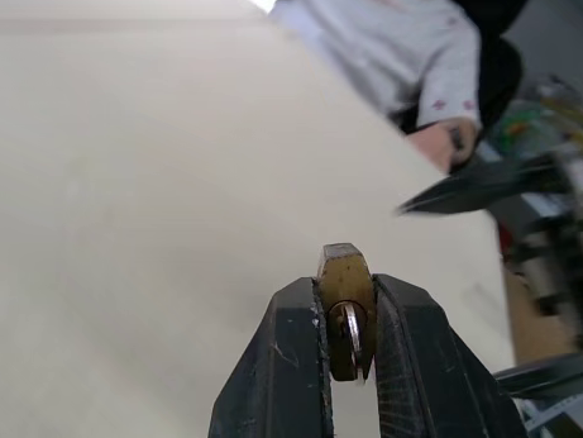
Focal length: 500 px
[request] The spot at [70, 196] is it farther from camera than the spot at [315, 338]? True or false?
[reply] true
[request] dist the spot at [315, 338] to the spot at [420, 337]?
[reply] 0.016 meters
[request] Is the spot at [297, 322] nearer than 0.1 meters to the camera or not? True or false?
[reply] true
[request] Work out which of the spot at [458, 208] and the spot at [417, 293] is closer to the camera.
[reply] the spot at [417, 293]
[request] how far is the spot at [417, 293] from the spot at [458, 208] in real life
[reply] 0.135 meters
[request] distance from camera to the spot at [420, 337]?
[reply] 0.072 meters
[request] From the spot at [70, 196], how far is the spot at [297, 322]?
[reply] 0.149 meters
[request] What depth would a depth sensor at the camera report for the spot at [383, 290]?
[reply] 0.091 meters
